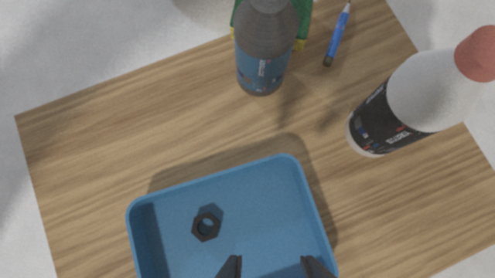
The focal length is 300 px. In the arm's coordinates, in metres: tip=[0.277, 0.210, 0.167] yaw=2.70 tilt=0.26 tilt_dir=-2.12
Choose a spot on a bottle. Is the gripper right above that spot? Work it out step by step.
Bottle: at (424, 96)
Going straight down, the gripper lands at: (258, 239)
Offset right in the picture ≈ 0.106 m
Offset up in the picture ≈ 0.102 m
Picture right, in the arm's axes = (cos(yaw), sin(yaw)) = (cos(2.70), sin(2.70)) = (-0.904, 0.427)
Picture up, in the arm's axes = (-sin(yaw), cos(yaw)) = (-0.427, -0.904)
Move = offset right × picture right + offset up × picture up = 0.106 × (-0.904, 0.427) + 0.102 × (-0.427, -0.904) = (-0.139, -0.047) m
Goal = tip + move = (0.277, 0.210) + (-0.139, -0.047) = (0.138, 0.163) m
Distance to move = √((-0.139)² + (-0.047)²) = 0.147 m
Lined up (within 0.02 m)? 0.147 ≥ 0.02, so no
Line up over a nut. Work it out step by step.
Nut: at (197, 232)
Going straight down, the gripper lands at: (258, 239)
Offset right in the picture ≈ -0.060 m
Offset up in the picture ≈ 0.008 m
Picture right, in the arm's axes = (cos(yaw), sin(yaw)) = (cos(2.70), sin(2.70)) = (-0.904, 0.427)
Picture up, in the arm's axes = (-sin(yaw), cos(yaw)) = (-0.427, -0.904)
Move = offset right × picture right + offset up × picture up = -0.060 × (-0.904, 0.427) + 0.008 × (-0.427, -0.904) = (0.051, -0.033) m
Goal = tip + move = (0.277, 0.210) + (0.051, -0.033) = (0.328, 0.177) m
Distance to move = √(0.051² + (-0.033)²) = 0.061 m
Lined up before moving (within 0.02 m)? 0.061 ≥ 0.02, so no
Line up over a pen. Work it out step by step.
Pen: at (336, 36)
Going straight down, the gripper lands at: (258, 239)
Offset right in the picture ≈ 0.092 m
Offset up in the picture ≈ 0.226 m
Picture right, in the arm's axes = (cos(yaw), sin(yaw)) = (cos(2.70), sin(2.70)) = (-0.904, 0.427)
Picture up, in the arm's axes = (-sin(yaw), cos(yaw)) = (-0.427, -0.904)
Move = offset right × picture right + offset up × picture up = 0.092 × (-0.904, 0.427) + 0.226 × (-0.427, -0.904) = (-0.180, -0.165) m
Goal = tip + move = (0.277, 0.210) + (-0.180, -0.165) = (0.097, 0.045) m
Distance to move = √((-0.180)² + (-0.165)²) = 0.244 m
Lined up before moving (within 0.02 m)? 0.244 ≥ 0.02, so no
